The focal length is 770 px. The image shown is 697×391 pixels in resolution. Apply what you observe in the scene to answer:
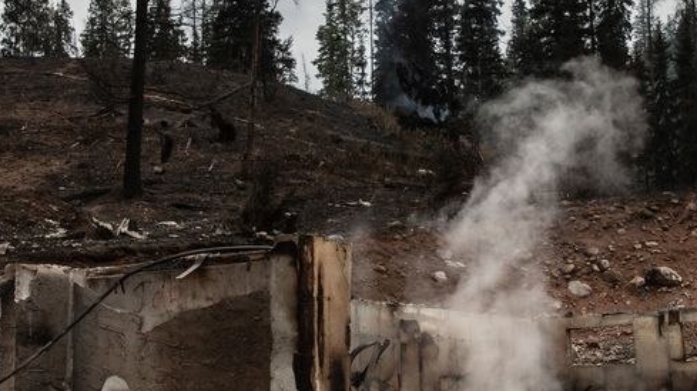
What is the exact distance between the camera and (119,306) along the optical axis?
212 inches

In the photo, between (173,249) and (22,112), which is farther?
(22,112)

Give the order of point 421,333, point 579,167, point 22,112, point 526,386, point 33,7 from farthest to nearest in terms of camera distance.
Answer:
point 33,7, point 22,112, point 579,167, point 526,386, point 421,333

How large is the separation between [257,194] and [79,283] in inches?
380

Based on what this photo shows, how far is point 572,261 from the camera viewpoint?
679 inches

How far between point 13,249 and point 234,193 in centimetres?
629

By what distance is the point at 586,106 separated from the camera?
2101cm

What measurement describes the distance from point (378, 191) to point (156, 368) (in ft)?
48.6

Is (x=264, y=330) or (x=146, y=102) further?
(x=146, y=102)

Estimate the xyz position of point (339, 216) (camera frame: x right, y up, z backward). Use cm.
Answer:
(-18, -46, -1742)

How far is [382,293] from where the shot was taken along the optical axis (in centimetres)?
1460

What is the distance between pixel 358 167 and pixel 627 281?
9793 mm

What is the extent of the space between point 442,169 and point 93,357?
14709mm

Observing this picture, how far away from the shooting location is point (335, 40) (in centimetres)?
5262

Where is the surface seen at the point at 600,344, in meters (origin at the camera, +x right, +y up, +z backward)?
(4.91, -2.91, -14.63)

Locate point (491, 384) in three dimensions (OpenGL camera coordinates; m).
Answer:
(2.13, -2.82, -11.39)

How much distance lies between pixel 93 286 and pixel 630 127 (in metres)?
20.6

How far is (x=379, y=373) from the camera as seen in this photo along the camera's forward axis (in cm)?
869

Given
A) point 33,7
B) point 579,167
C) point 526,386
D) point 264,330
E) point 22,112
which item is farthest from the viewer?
point 33,7

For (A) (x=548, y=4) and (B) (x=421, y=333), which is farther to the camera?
(A) (x=548, y=4)

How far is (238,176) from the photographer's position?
20573mm

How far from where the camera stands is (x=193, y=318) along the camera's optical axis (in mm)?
5169

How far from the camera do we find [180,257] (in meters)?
5.13
